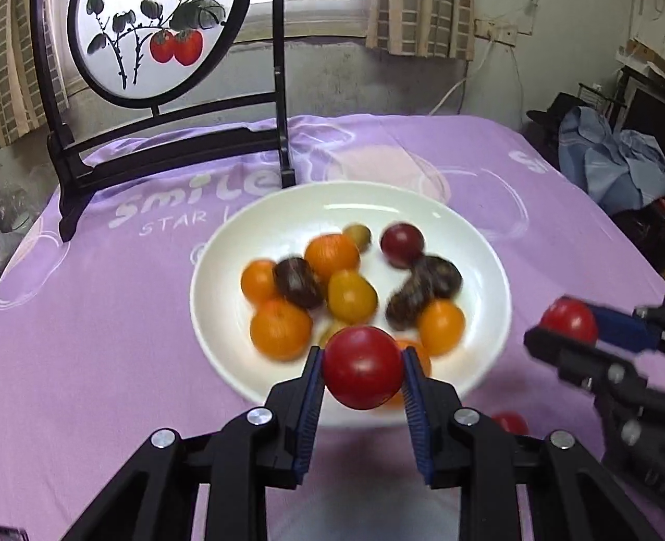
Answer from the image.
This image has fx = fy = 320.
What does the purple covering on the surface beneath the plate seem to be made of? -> Fabric
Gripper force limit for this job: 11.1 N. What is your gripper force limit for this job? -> My gripper force limit for this job is 11.1 N.
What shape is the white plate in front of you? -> The white plate is round.
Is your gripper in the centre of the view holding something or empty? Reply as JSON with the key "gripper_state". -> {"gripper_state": "holding something"}
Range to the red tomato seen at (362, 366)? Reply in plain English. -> The depth is 100 mm.
